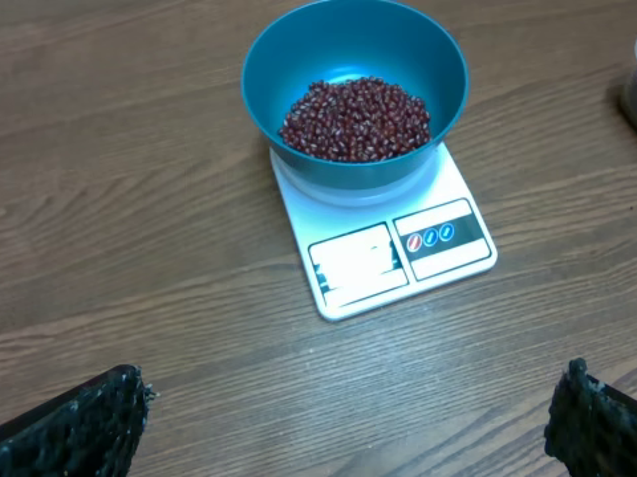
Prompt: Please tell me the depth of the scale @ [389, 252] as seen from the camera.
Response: 34.4cm.

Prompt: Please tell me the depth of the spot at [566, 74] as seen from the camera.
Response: 43.8cm.

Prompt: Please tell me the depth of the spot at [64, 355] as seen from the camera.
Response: 34.8cm.

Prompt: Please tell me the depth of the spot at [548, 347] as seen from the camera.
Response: 32.0cm.

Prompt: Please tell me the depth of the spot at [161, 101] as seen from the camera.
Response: 45.8cm.

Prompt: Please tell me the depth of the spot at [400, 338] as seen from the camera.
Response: 33.3cm.

